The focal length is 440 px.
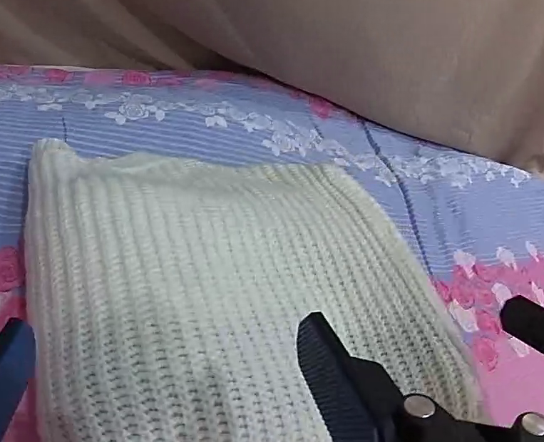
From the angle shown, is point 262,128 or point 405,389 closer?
point 405,389

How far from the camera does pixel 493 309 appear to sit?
0.38 m

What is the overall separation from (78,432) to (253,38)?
0.39 meters

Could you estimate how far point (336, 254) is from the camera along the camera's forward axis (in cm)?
23.4

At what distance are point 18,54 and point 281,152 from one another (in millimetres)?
290

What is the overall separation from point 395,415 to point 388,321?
13.7cm

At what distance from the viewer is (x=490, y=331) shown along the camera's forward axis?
36.0 cm

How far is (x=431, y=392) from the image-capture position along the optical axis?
19.1 centimetres

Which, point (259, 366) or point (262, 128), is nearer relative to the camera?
point (259, 366)

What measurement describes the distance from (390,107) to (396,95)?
0.02m

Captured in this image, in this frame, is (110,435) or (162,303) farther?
(162,303)

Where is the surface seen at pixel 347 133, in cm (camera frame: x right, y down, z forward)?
(8.8, -9.7, 49.1)

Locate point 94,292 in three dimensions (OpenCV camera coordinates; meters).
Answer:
(-0.067, 0.028, 0.158)

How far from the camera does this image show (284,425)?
15.9 cm

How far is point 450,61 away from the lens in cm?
48.2

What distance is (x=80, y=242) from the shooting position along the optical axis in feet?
0.57

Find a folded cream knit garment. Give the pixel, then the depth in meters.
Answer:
(208, 331), 0.171 meters

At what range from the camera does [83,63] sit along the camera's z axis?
16.36 inches
